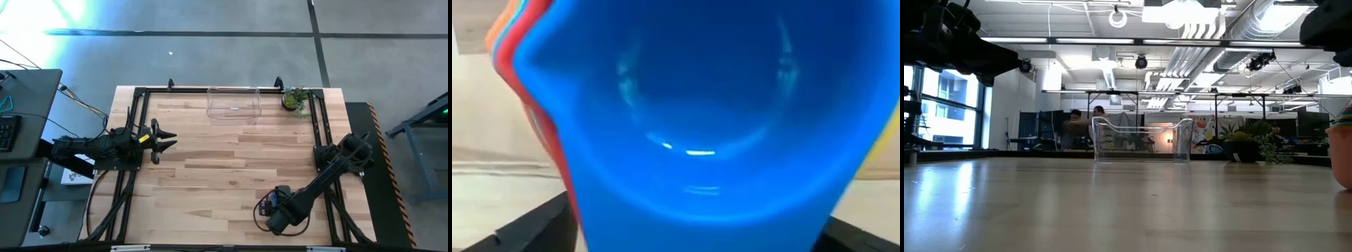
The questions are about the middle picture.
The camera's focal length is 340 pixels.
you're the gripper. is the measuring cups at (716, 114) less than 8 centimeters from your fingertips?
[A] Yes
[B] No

[A] Yes

